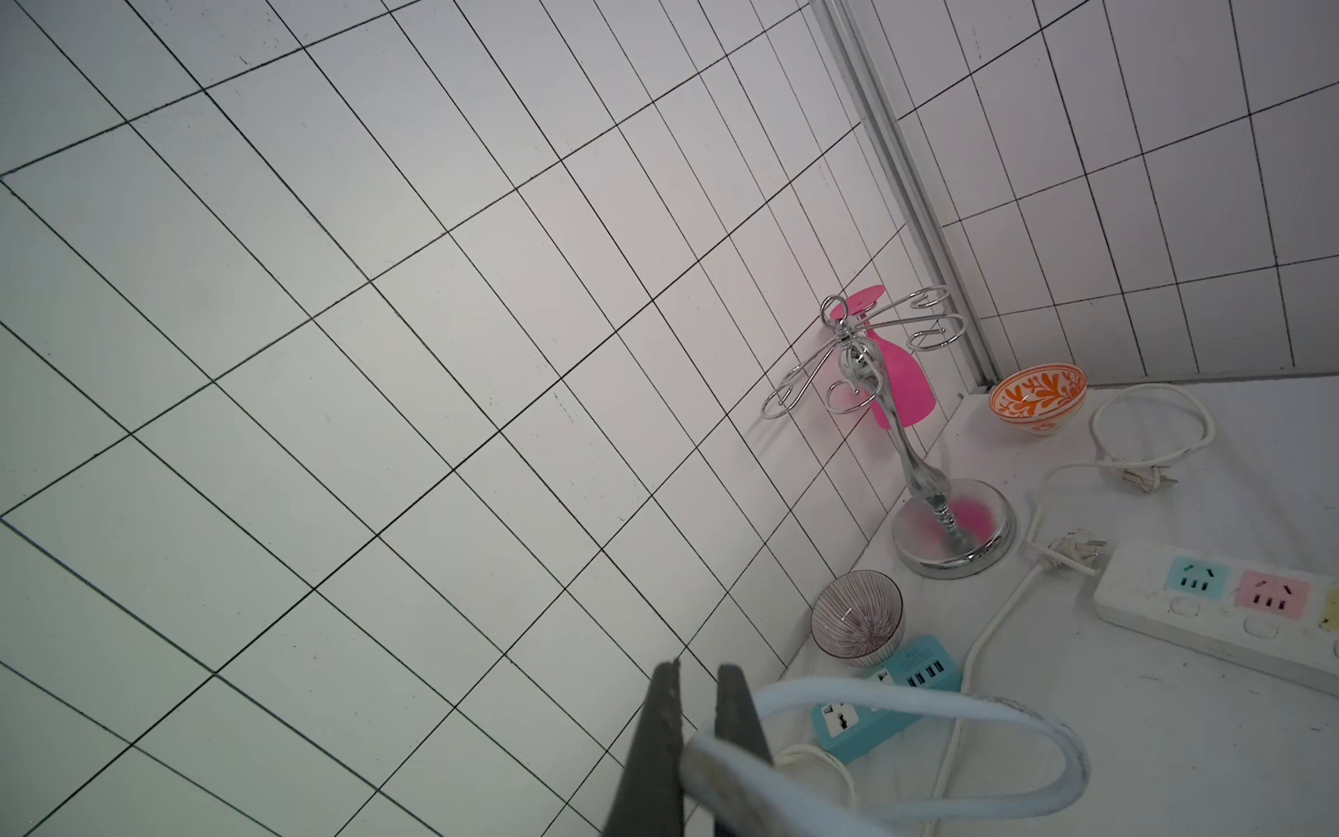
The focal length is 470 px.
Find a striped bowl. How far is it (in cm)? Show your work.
Pixel: (858, 616)
Edges: (811, 619), (902, 619)
Size in the image = 902 - 811 = 91 px
Actual size: about 10.6 cm
Distance = focal length * actual size / size in the image = 470 * 10.6 / 91 = 54.7 cm
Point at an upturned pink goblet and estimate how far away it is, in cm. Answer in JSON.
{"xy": [905, 383], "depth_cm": 60.3}
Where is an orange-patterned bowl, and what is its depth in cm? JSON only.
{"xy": [1041, 397], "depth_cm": 66.6}
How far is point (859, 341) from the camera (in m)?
0.521
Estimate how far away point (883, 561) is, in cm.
64.3
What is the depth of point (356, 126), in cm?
39.5
